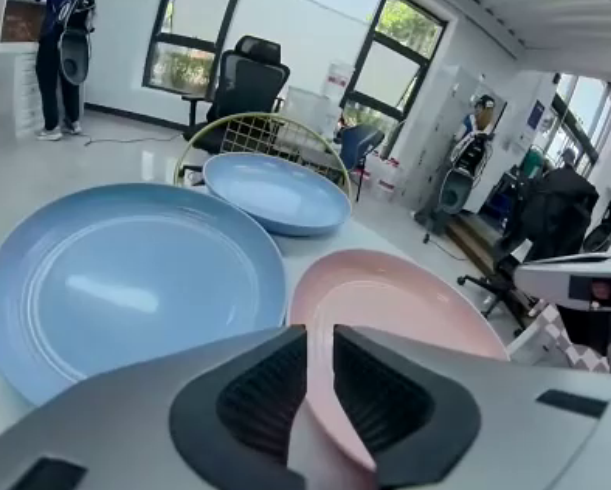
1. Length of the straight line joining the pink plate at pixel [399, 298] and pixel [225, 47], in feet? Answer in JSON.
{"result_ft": 10.5}
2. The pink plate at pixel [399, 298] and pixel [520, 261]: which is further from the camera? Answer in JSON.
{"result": "pixel [520, 261]"}
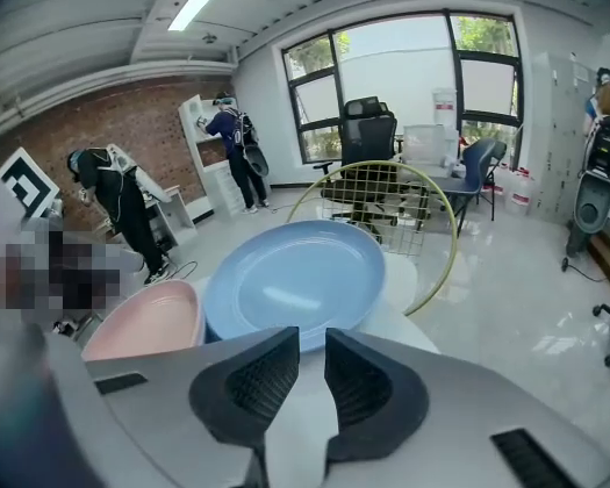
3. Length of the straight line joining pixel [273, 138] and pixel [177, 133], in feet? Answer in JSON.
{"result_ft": 5.5}
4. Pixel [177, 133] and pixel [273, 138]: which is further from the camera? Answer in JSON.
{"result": "pixel [273, 138]"}
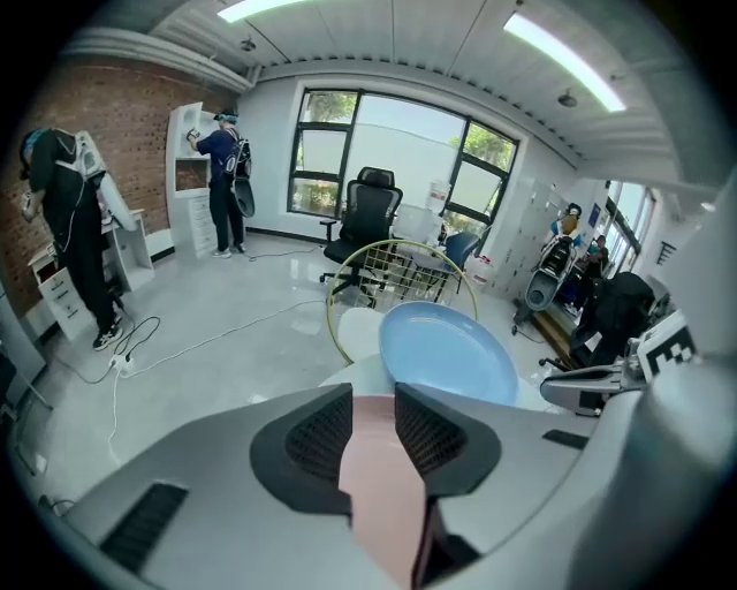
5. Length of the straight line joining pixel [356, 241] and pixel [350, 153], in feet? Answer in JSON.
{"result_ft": 5.9}
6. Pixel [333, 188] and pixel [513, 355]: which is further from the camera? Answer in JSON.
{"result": "pixel [333, 188]"}
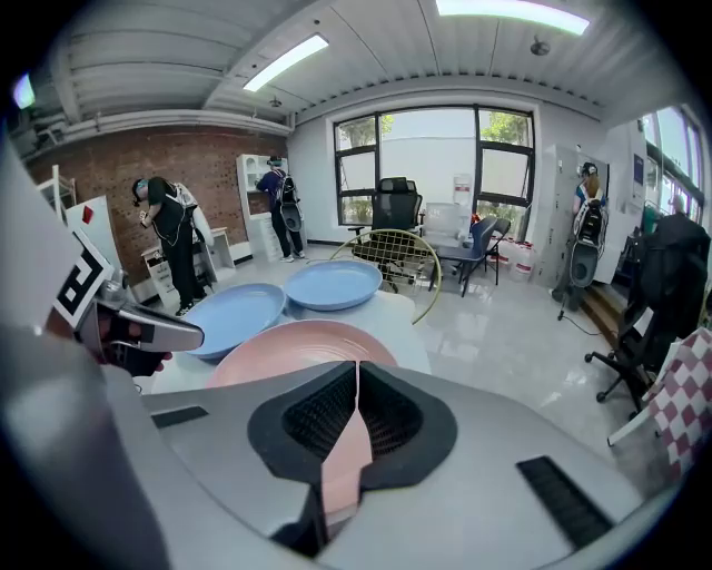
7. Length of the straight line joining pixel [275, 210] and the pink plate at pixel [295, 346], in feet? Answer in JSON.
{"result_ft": 8.5}
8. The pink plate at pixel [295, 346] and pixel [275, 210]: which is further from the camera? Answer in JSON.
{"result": "pixel [275, 210]"}
